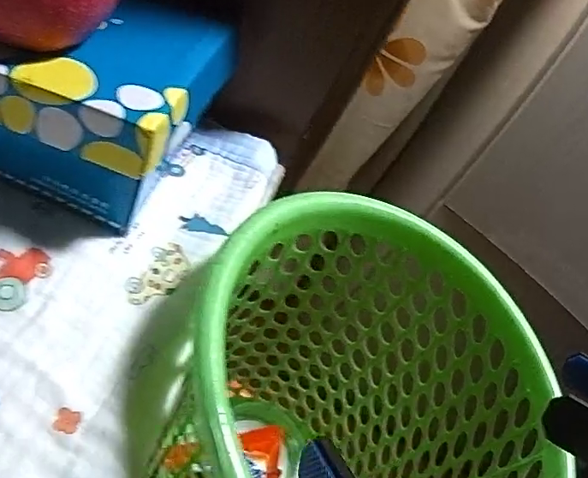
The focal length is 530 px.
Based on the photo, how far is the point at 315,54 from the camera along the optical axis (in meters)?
0.362

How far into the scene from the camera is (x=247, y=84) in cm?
38.7

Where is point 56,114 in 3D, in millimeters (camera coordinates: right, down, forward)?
(-112, -64, 234)

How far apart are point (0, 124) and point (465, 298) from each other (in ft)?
1.043

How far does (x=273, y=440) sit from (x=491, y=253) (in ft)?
1.443

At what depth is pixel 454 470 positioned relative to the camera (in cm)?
36.4

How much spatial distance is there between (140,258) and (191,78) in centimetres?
10.6

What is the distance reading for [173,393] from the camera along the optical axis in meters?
0.240

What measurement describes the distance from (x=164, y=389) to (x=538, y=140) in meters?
0.533

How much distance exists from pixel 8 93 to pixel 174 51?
10.0cm

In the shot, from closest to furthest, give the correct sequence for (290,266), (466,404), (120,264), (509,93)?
1. (120,264)
2. (290,266)
3. (466,404)
4. (509,93)

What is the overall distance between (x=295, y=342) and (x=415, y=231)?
13.3 cm

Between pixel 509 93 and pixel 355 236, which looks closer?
pixel 355 236

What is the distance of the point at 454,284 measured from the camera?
366 millimetres

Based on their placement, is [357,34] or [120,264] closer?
[120,264]

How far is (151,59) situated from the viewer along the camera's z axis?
27.5cm

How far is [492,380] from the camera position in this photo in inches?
14.15

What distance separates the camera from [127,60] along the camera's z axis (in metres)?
0.267

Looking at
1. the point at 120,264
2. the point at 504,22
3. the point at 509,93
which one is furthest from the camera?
the point at 504,22

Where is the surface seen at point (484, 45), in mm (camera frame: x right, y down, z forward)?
(300, -289, 726)

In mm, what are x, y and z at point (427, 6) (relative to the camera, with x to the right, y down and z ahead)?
(179, -283, 596)

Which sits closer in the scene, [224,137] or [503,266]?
[224,137]

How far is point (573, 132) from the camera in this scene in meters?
0.558
